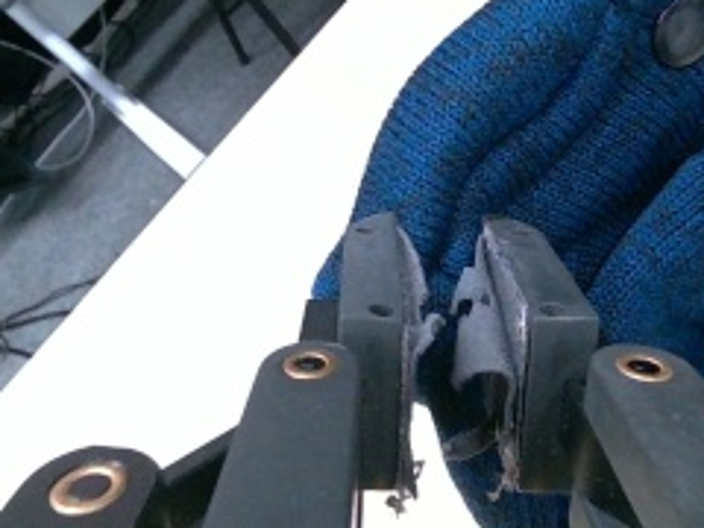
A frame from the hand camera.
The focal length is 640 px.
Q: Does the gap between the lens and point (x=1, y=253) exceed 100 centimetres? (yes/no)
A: Yes
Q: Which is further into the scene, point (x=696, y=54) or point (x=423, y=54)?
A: Point (x=423, y=54)
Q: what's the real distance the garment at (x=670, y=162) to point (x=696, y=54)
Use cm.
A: 1.7 centimetres
